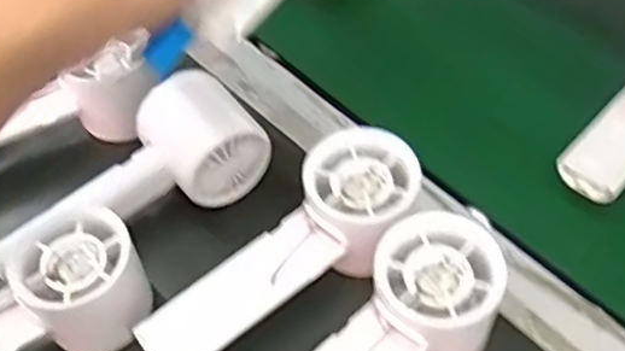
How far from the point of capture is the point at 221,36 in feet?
0.93

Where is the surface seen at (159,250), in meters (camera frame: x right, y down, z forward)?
(-0.087, 0.043, 0.403)

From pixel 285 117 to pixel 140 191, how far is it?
0.368ft

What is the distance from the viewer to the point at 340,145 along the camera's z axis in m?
0.37

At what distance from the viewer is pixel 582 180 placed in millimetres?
394

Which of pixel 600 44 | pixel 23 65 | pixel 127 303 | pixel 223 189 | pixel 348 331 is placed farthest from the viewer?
pixel 600 44

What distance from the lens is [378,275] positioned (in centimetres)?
32.3

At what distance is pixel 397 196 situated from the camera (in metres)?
0.35

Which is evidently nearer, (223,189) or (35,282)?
(35,282)

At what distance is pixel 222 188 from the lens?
0.41m

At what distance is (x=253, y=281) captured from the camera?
1.132 ft

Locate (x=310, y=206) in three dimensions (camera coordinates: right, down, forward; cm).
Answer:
(-0.1, 1.6, 35.9)

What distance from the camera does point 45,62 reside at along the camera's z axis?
0.26 m

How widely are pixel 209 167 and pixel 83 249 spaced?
78 mm

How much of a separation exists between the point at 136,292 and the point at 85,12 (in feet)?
0.56

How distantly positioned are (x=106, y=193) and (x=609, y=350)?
0.27 metres

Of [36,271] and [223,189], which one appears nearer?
[36,271]

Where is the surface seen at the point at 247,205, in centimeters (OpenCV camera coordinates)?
(-3.8, 1.8, 41.8)

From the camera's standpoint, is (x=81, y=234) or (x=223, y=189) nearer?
(x=81, y=234)

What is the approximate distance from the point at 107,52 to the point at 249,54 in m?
0.10

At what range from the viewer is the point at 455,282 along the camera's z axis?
32.5cm

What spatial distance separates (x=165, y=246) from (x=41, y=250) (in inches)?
3.02

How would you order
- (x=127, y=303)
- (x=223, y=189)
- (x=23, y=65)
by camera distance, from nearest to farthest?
1. (x=23, y=65)
2. (x=127, y=303)
3. (x=223, y=189)
